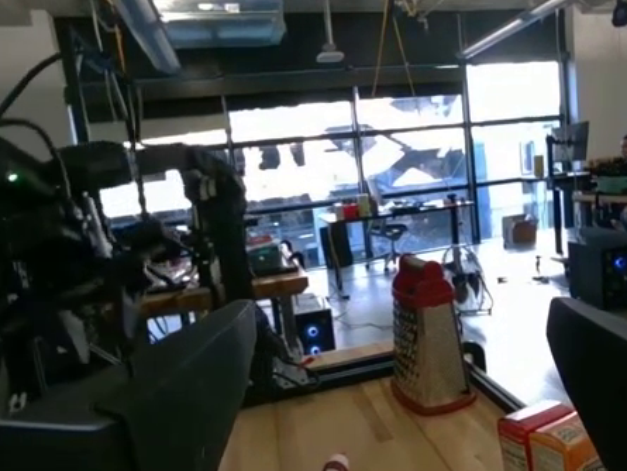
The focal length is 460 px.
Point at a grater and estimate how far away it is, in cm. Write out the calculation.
Position in the image: (429, 340)
Opposite edges: (406, 256), (437, 414)
Size in the image = √((437 - 406)² + (414 - 256)²) = 161 px
Actual size ≈ 26.1 cm
Distance = focal length × actual size / size in the image = 460 × 26.1 / 161 = 74.6 cm
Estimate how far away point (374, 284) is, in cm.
475.5
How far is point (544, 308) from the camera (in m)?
3.600
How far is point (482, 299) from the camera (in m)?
3.887
